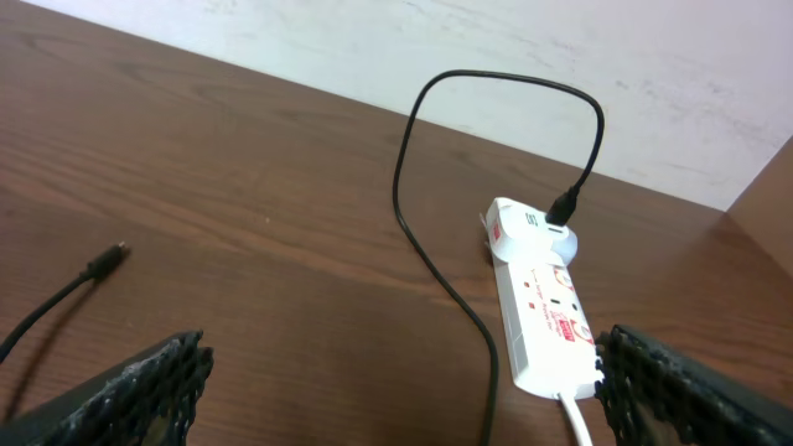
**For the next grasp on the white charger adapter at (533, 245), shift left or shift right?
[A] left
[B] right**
B

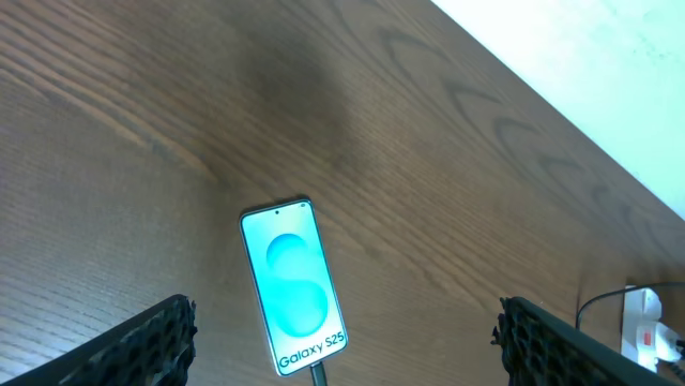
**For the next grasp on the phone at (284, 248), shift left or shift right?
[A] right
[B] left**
B

